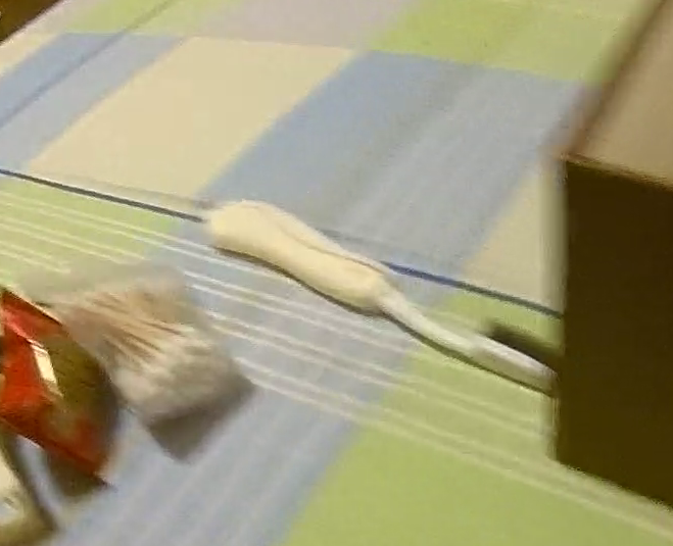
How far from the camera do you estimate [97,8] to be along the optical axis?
0.64m

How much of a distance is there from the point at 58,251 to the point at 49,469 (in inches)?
5.65

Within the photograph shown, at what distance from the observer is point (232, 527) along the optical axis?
0.792ft

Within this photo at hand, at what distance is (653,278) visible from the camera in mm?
169

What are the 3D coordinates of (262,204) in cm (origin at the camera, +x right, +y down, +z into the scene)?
(-3.3, -3.2, 35.2)

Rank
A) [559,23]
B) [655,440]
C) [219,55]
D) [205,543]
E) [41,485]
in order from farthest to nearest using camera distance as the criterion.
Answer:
[219,55], [559,23], [41,485], [205,543], [655,440]

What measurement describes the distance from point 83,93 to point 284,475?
1.194ft

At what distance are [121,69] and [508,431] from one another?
0.40 metres

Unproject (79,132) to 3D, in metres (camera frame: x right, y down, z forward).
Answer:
(-0.162, -0.095, 0.470)

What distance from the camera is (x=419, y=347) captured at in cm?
28.9

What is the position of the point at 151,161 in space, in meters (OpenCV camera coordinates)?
(-0.103, -0.065, 0.423)

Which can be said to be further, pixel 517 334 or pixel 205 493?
pixel 517 334

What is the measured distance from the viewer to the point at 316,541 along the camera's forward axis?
23.3 cm

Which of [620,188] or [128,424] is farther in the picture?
[128,424]

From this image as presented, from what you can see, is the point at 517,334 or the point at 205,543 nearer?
the point at 205,543

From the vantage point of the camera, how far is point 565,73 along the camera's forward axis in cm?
42.2

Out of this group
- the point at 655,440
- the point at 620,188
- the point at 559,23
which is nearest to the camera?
the point at 620,188

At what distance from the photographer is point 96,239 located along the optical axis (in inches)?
14.92

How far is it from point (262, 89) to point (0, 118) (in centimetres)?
20.5

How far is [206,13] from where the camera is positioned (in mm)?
573

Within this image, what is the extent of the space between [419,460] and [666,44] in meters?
0.17

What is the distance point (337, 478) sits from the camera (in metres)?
0.25

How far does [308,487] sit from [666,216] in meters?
0.15
